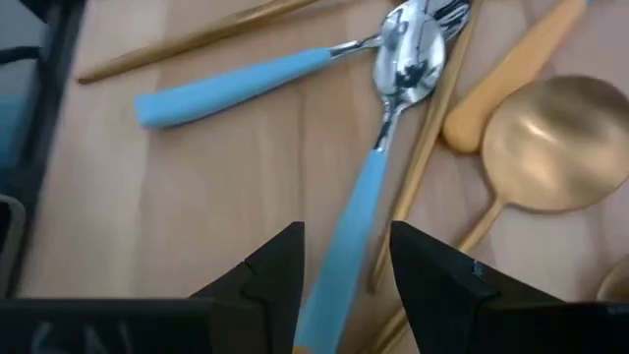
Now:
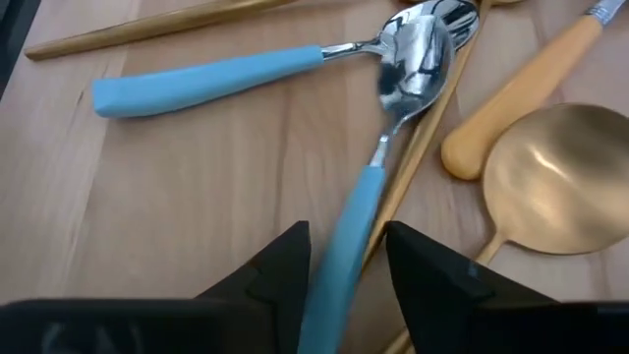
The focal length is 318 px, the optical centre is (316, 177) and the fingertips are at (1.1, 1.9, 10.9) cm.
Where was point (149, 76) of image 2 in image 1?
[178, 89]
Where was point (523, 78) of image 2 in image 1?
[515, 57]
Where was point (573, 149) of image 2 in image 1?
[561, 117]
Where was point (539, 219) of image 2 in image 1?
[535, 182]
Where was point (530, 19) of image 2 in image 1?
[520, 2]
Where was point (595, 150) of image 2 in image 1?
[580, 117]
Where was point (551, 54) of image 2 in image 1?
[538, 33]
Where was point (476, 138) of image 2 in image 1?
[474, 114]
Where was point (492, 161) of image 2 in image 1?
[489, 134]
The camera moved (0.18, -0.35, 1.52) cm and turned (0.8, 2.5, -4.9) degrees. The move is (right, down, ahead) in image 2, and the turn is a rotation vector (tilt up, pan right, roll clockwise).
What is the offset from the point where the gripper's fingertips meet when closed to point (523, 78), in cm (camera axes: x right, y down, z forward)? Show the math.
In image 1: (515, 57)
Lens distortion: small
Without the rotation = (515, 57) rotated by (-0.8, -2.5, 4.9) degrees = (504, 81)
Parallax in x = 504 − 523 = -19 px
Pixels from centre = 504 − 316 = 188 px
Depth = (focal length × move right − pixels from centre × move ahead) / parallax = (318 × 0.18 − 188 × 1.52) / (-19) = (57.24 − 285.76) / (-19) = -228.52 / (-19) = 12.0 cm
Right of the camera = (x − centre x) × depth / focal length = (523 − 316) × 12.0 / 318 = 7.8 cm
Down from the camera = (y − centre y) × depth / focal length = (78 − 177) × 12.0 / 318 = -3.7 cm
From the fingertips = (right, down, depth) − fingertips = (7.8, -3.7, 12.0) − (1.1, 1.9, 10.9) = (6.7, -5.6, 1.1) cm
Would the fingertips close on that exact spot? no
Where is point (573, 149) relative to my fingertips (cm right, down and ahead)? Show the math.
In image 1: (561, 117)
Lens distortion: small
Without the rotation = (561, 117) rotated by (-0.8, -2.5, 4.9) degrees = (543, 143)
Parallax in x = 543 − 573 = -30 px
Pixels from centre = 543 − 316 = 227 px
Depth = (focal length × move right − pixels from centre × move ahead) / parallax = (318 × 0.18 − 227 × 1.52) / (-30) = (57.24 − 345.04) / (-30) = -287.8 / (-30) = 9.6 cm
Right of the camera ≈ 7.9 cm
Down from the camera ≈ -0.9 cm
From the fingertips = (right, down, depth) − fingertips = (7.9, -0.9, 9.6) − (1.1, 1.9, 10.9) = (6.8, -2.8, -1.3) cm
Would the fingertips close on that exact spot? no
